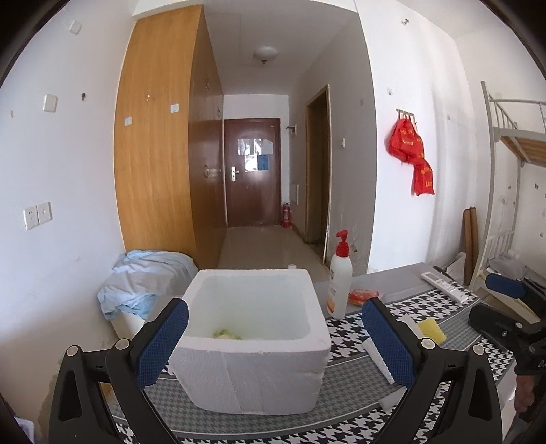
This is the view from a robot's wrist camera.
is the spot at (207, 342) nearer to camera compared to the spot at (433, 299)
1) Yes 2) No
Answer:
1) Yes
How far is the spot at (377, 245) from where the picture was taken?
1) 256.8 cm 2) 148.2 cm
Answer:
2) 148.2 cm
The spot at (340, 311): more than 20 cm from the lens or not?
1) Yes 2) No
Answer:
1) Yes
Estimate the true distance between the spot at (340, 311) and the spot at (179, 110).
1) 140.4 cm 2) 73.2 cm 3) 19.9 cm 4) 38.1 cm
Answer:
1) 140.4 cm
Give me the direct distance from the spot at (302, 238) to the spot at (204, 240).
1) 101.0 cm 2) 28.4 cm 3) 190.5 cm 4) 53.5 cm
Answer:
3) 190.5 cm
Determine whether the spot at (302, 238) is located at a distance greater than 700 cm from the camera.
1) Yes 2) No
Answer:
2) No
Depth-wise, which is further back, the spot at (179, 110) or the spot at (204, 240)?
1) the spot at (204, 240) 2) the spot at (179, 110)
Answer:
1) the spot at (204, 240)
